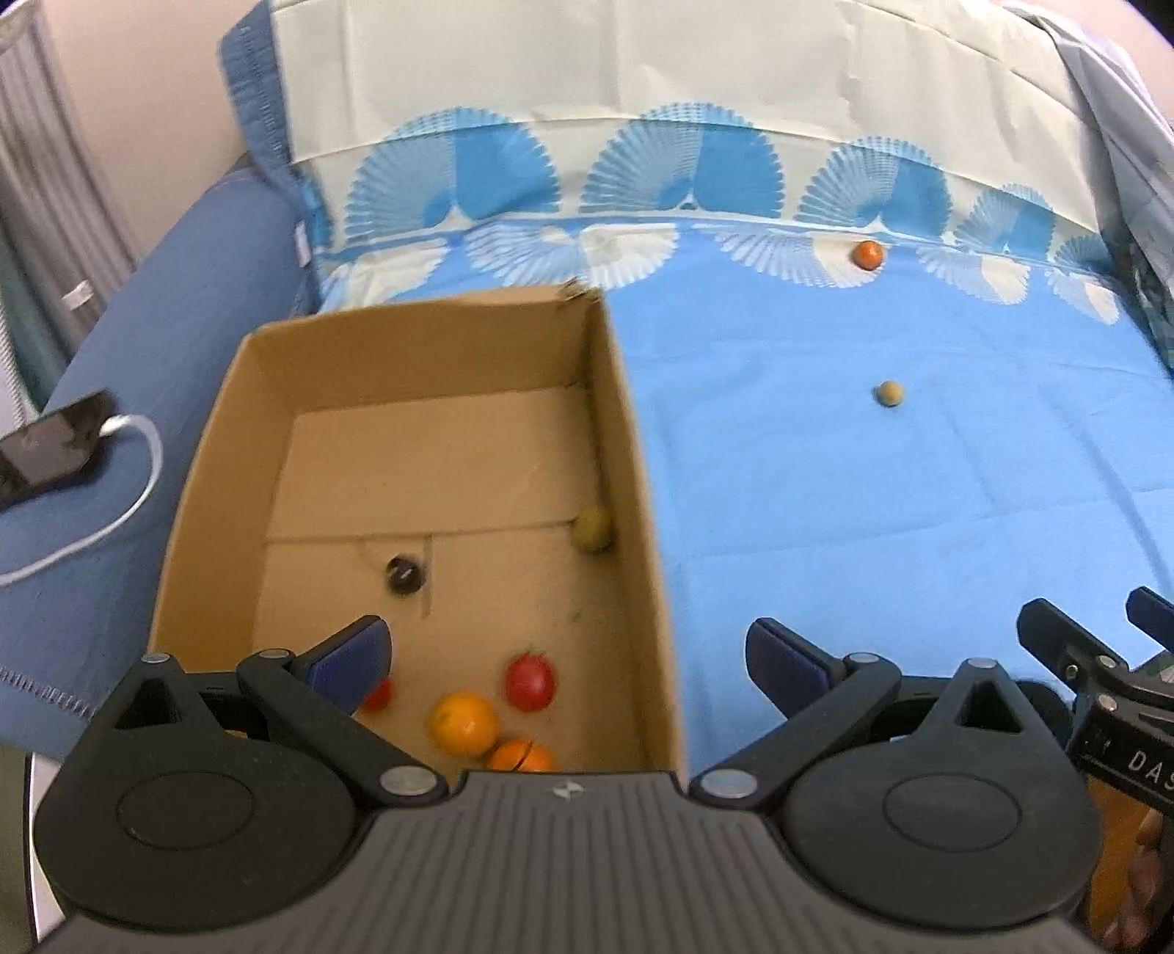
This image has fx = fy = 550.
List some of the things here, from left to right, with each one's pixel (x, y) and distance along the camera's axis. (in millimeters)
1. white charging cable: [114, 424], 270 mm
2. dark purple fruit: [404, 575], 349 mm
3. orange fruit: [462, 724], 276 mm
4. cardboard box: [466, 475], 409 mm
5. orange fruit: [523, 755], 272 mm
6. red fruit: [530, 680], 297 mm
7. small green fruit: [591, 530], 358 mm
8. orange fruit: [867, 255], 576 mm
9. small green fruit: [889, 393], 465 mm

